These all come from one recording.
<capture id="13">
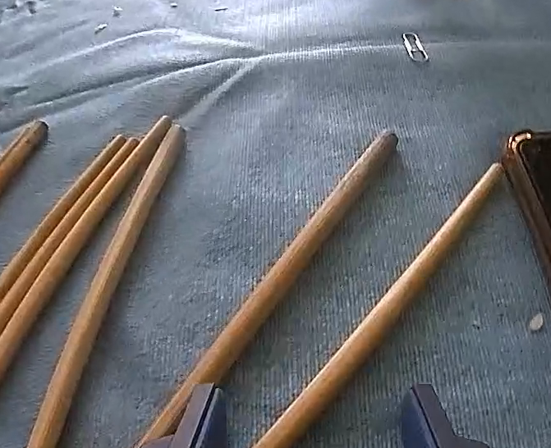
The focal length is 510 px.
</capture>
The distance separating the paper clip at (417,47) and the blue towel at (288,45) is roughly 6.2 centimeters.
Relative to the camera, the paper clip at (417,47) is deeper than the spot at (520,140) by 5.7 centimeters.
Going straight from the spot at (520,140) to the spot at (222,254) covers 11.3 centimeters.
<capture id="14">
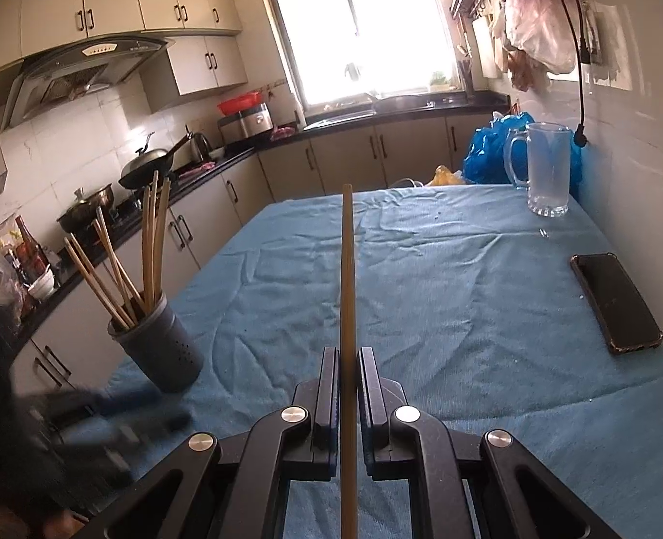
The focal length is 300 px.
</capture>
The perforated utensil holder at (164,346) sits 27.6 centimeters from the camera.
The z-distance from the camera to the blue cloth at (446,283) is 34.2 centimeters.
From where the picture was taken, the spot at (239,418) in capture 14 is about 25.4 centimeters away.
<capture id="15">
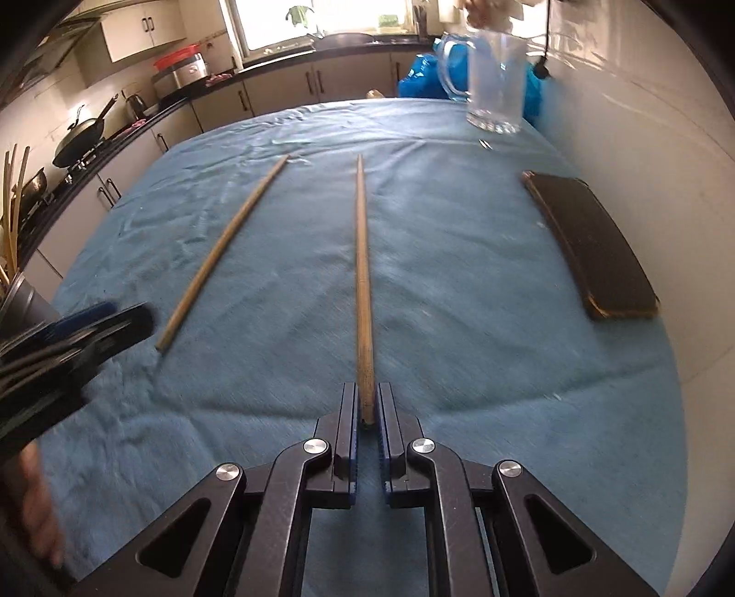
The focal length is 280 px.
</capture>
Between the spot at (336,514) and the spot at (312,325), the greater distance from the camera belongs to the spot at (312,325).
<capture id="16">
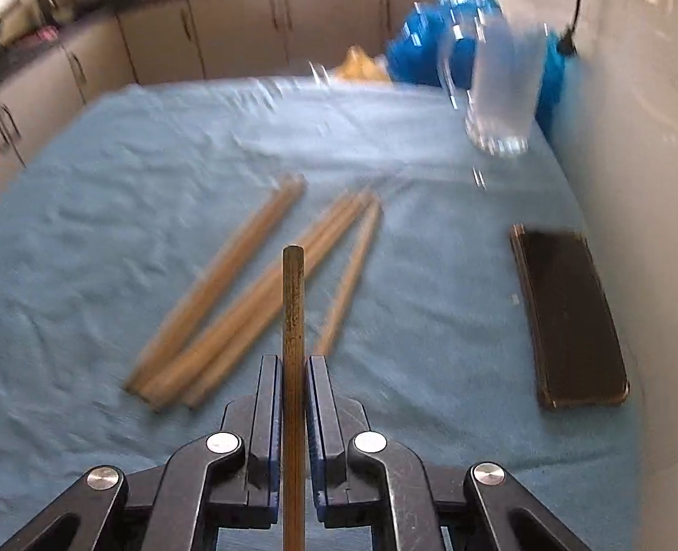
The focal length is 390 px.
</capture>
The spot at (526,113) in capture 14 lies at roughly 52.9 centimeters from the camera.
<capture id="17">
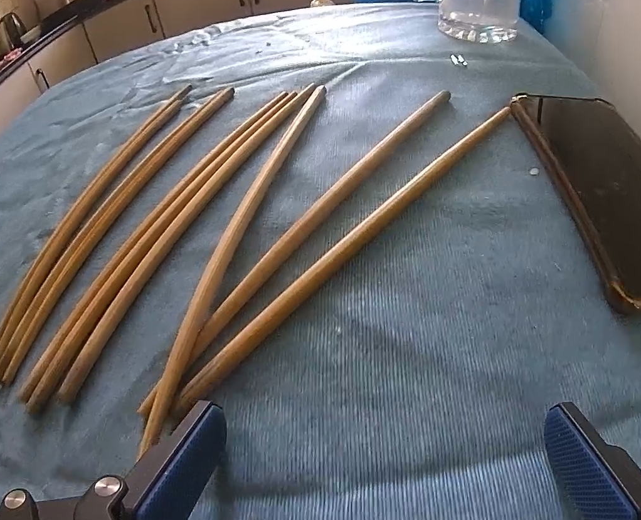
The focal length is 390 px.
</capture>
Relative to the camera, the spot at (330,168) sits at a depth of 19.4 centimeters.
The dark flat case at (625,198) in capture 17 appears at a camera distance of 14.3 centimeters.
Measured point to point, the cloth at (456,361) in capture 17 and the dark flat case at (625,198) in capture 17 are 12.4 centimeters apart.
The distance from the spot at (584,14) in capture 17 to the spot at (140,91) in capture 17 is 55.3 centimeters.
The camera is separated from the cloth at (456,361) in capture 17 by 12.0 centimeters.
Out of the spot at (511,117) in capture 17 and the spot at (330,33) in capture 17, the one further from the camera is the spot at (330,33) in capture 17.
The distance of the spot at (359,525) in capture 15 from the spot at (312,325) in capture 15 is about 10.7 centimeters.
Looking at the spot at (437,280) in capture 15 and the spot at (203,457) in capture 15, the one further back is the spot at (437,280) in capture 15.
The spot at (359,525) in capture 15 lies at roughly 9.7 centimeters from the camera.
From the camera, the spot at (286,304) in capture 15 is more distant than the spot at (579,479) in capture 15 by 7.6 centimeters.
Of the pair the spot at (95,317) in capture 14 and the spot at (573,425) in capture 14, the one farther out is the spot at (95,317) in capture 14.
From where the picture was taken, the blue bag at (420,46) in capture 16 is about 63.4 centimeters away.
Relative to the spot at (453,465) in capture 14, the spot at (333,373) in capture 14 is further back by 4.4 centimeters.
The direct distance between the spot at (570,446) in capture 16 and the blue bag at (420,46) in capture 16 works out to 69.2 centimeters.
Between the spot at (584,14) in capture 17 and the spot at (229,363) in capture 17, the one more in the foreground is the spot at (229,363) in capture 17.
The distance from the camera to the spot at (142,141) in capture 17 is 24.7 centimeters.
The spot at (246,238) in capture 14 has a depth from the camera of 60.6 centimeters.
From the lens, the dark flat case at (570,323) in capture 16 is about 25.6 centimeters away.
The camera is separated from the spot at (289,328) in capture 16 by 12.6 centimeters.
